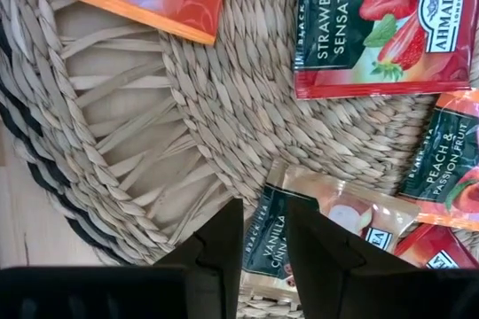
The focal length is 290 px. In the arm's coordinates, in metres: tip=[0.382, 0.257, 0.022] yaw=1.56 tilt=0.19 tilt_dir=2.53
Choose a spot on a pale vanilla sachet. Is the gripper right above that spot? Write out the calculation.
Pale vanilla sachet: pixel (268, 243)
Spot straight below the gripper: (259, 199)
Offset right in the image ≈ 0.004 m
Offset up in the image ≈ -0.021 m
Image right, in the arm's axes = (cos(yaw), sin(yaw)) = (cos(1.56), sin(1.56)) = (0.011, 1.000)
Image up, in the arm's axes = (-sin(yaw), cos(yaw)) = (-1.000, 0.011)
Move = offset right * image right + offset up * image up = 0.004 * (0.011, 1.000) + (-0.021) * (-1.000, 0.011) = (0.021, 0.004) m
Goal = tip + move = (0.382, 0.257) + (0.021, 0.004) = (0.403, 0.261) m
Distance to move = sqrt(0.021^2 + 0.004^2) = 0.021 m
Lined up (within 0.02 m)? 0.021 >= 0.02, so no
